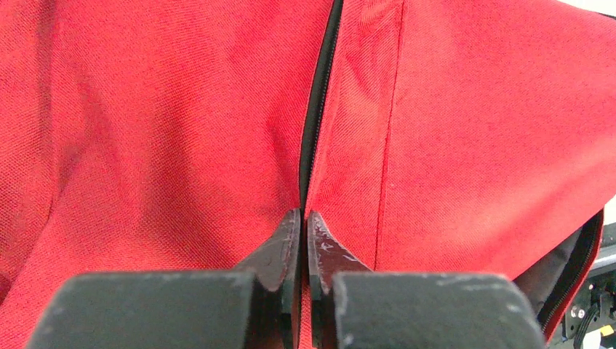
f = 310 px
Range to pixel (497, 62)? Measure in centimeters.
It's roughly 19.4 cm from the lens.
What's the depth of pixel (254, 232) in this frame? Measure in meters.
About 0.151 m from the camera.
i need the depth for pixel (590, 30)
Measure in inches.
Depth: 8.0 in.
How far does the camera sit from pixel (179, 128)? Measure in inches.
Around 5.8 in.
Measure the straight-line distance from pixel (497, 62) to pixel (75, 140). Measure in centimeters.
Just about 23.6 cm.
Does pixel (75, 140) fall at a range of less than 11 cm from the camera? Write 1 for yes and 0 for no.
0
